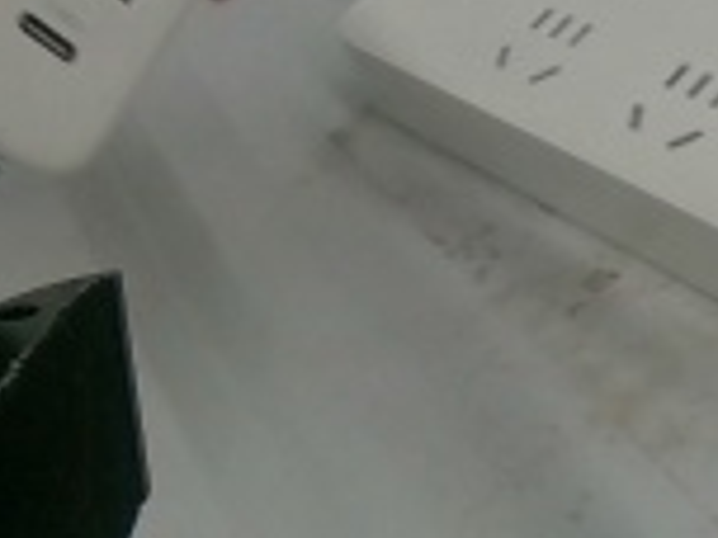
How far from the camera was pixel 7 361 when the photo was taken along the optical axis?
90 mm

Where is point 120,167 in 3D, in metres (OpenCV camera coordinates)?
(-0.075, -0.031, 0.339)

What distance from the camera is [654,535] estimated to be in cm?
20.6

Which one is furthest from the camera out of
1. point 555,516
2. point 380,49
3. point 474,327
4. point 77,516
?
point 380,49

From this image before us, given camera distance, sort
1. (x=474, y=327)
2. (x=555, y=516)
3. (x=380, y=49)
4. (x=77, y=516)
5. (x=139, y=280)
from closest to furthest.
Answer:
(x=77, y=516) → (x=555, y=516) → (x=474, y=327) → (x=380, y=49) → (x=139, y=280)

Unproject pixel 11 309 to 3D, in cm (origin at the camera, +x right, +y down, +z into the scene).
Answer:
(-3.3, 0.4, 10.2)

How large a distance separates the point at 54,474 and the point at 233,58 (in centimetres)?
27.2

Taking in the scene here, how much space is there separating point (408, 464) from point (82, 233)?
14.4 centimetres

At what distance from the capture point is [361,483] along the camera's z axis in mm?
239

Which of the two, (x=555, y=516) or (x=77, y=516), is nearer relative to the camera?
(x=77, y=516)

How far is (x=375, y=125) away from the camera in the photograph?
1.007 feet

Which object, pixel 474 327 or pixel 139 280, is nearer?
pixel 474 327

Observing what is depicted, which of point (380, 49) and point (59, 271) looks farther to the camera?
point (59, 271)

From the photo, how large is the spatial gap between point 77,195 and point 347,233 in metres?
0.101

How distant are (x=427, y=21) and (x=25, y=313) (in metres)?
0.197

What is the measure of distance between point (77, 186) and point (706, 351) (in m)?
0.209

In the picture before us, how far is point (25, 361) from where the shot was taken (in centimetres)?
9.0

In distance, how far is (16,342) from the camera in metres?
0.094

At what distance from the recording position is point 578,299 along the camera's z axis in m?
0.246

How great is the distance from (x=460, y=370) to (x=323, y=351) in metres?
0.039

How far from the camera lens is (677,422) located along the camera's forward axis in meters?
0.218

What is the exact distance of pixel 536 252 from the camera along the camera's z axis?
10.22 inches

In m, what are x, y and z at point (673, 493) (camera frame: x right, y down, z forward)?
(0.067, 0.047, 0.210)
